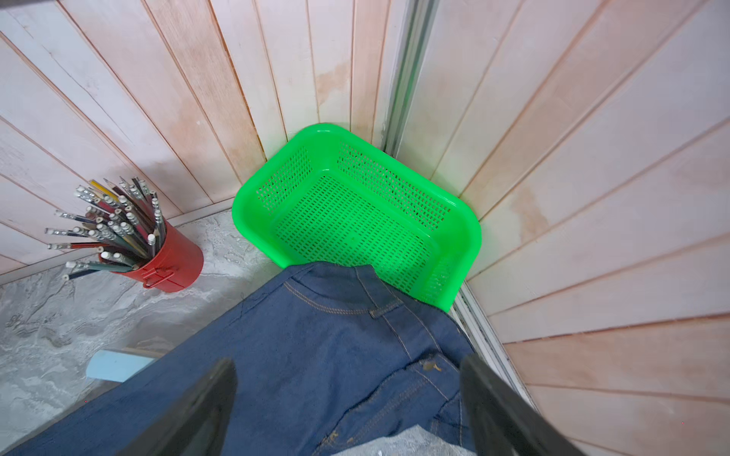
- The spot at pixel (x=73, y=273) closer than the spot at pixel (x=374, y=32)? Yes or no?
- yes
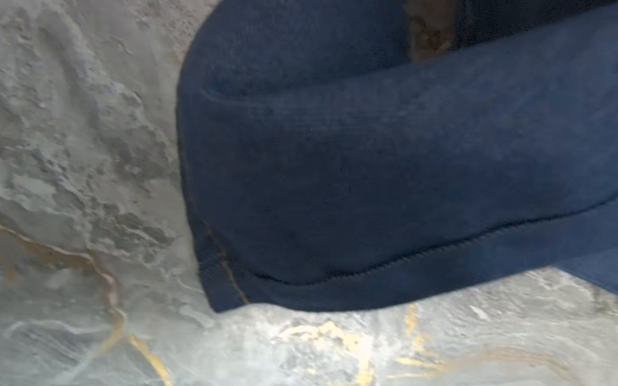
- The spot at pixel (x=119, y=190) closer than the spot at pixel (x=559, y=72)? Yes or no?
- no
